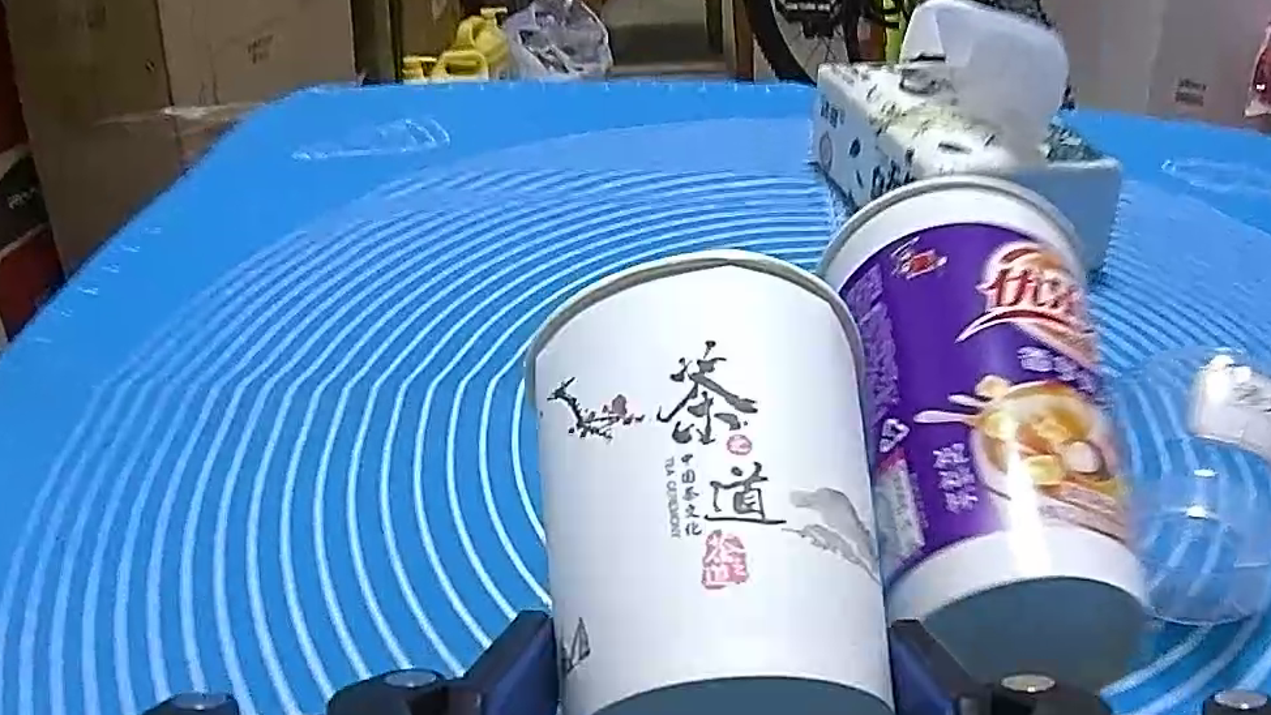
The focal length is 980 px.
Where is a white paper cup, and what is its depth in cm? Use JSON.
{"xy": [713, 519], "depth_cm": 13.1}
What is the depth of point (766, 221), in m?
0.401
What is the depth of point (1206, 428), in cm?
20.7
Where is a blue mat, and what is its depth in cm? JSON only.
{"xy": [204, 467], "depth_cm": 25.7}
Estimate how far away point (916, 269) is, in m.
0.230
